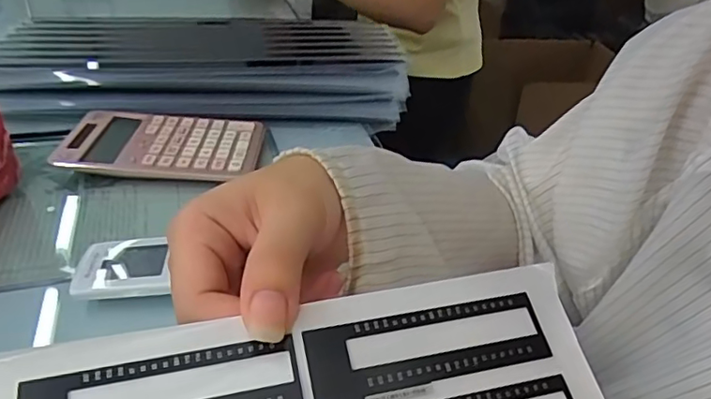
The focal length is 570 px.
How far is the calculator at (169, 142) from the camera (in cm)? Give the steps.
Opposite edges: (64, 139), (260, 154)
True size ≈ 18.8 cm
Size in pixels = √((260 − 64)² + (154 − 139)²) = 197 px
Distance = focal length × true size / size in pixels = 570 × 18.8 / 197 = 54.4 cm
